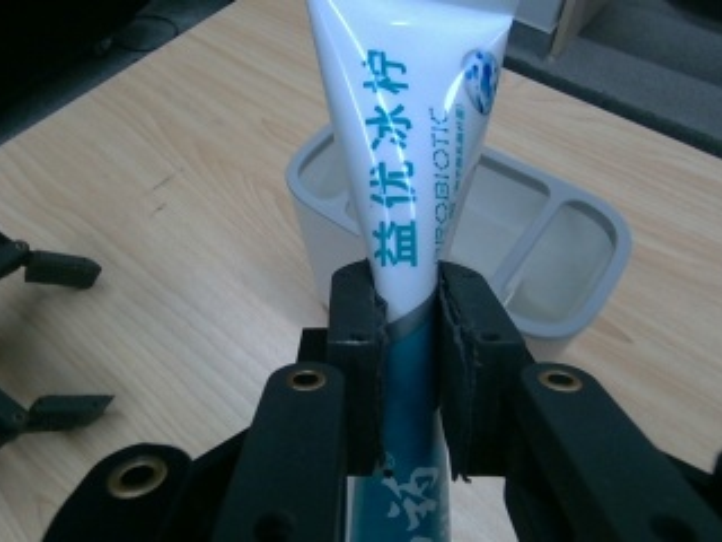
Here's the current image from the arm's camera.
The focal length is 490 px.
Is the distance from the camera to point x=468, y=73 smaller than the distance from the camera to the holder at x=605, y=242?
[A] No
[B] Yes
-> B
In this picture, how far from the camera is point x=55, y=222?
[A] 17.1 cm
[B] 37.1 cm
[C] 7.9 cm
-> B
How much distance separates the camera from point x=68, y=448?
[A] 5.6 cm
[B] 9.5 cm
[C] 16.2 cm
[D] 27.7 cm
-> D
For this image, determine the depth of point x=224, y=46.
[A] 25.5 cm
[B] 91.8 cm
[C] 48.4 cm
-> C
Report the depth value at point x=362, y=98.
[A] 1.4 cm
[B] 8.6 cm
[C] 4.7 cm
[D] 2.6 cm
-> B
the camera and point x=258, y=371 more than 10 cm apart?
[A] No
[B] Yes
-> B
